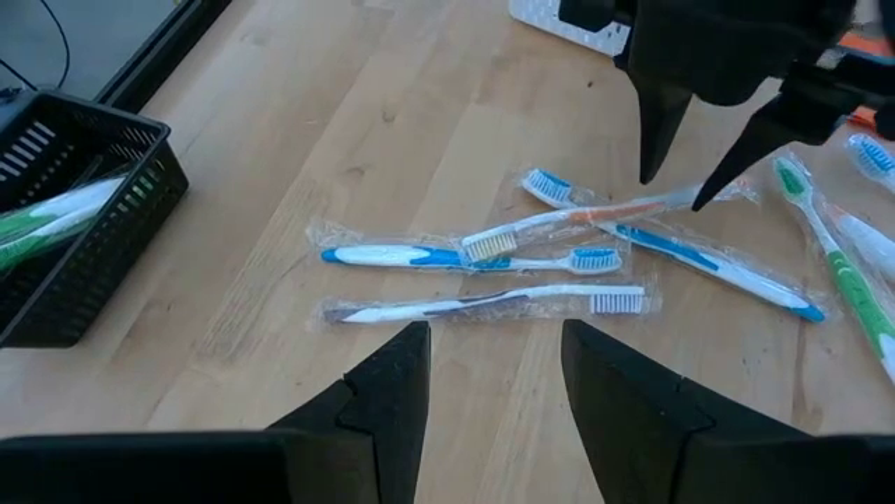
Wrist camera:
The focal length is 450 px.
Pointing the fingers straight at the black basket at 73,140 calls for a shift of 0.28 m left and 0.02 m up.
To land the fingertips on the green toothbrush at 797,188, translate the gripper 0.20 m right, 0.00 m up and 0.18 m forward.
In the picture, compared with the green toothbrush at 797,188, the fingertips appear lower.
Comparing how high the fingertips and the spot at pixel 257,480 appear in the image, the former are higher.
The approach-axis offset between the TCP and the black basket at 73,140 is 0.23 m.
